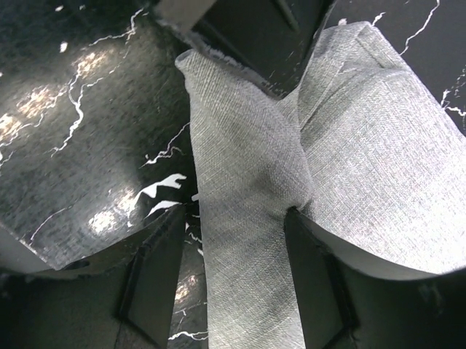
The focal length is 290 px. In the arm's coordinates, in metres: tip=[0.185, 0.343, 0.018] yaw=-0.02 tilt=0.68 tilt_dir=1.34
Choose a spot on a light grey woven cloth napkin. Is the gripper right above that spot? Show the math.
Light grey woven cloth napkin: at (360, 149)
Where the gripper would land: (232, 214)
Error right in the picture: about 0.075 m
Error up in the picture: about 0.032 m
Picture right, in the arm's axes = (cos(yaw), sin(yaw)) = (cos(-0.02), sin(-0.02)) = (1.000, -0.020)
Picture up, in the arm's axes = (-sin(yaw), cos(yaw)) = (0.020, 1.000)
Move = error right * picture right + error up * picture up = 0.075 * (1.000, -0.020) + 0.032 * (0.020, 1.000) = (0.076, 0.030) m
Goal = tip + move = (0.185, 0.343) + (0.076, 0.030) = (0.261, 0.373) m
Distance to move = sqrt(0.076^2 + 0.030^2) = 0.082 m
Lined up (within 0.02 m)? 0.082 >= 0.02, so no
